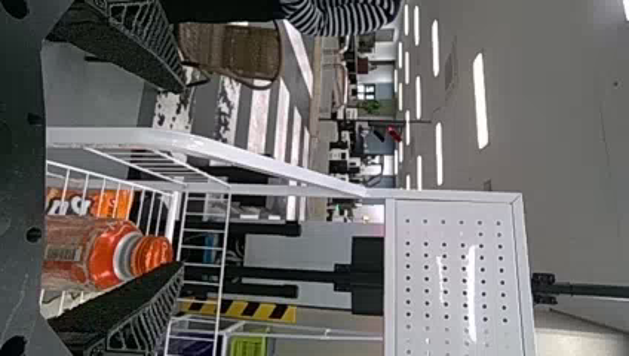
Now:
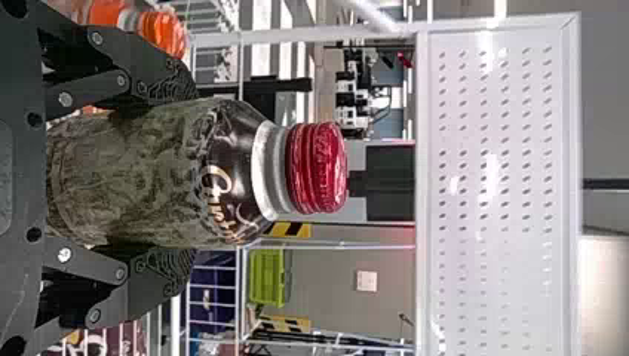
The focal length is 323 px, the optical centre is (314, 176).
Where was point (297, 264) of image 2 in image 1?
[280, 352]
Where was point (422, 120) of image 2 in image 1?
[389, 280]
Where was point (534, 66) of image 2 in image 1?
[488, 236]
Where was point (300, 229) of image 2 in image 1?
[285, 312]
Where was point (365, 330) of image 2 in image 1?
out of view
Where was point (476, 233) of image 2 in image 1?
out of view
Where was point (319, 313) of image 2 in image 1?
out of view
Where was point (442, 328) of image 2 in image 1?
out of view
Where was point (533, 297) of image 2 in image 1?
out of view
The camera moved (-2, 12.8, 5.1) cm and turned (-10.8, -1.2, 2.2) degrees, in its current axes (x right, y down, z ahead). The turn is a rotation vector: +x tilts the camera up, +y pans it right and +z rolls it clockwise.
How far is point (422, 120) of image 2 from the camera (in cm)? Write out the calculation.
Match in image 1: (389, 280)
Lens distortion: small
With the camera's turn undone = (389, 280) rotated by (10.8, 1.2, -2.2) degrees = (396, 213)
Shift in y = 213 - 120 = 93 px
Pixels from centre = 213 - 176 = 37 px
Depth = (focal length × move down - pixels from centre × move ahead) / shift = (323 × 12.8 - 37 × 5.1) / 93 = (4134.4 - 188.7) / 93 = 3945.7 / 93 = 42.4 cm
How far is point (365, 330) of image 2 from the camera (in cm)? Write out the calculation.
Match in image 1: out of view, so can't triangulate
Depth by eye ≈ 198.7 cm
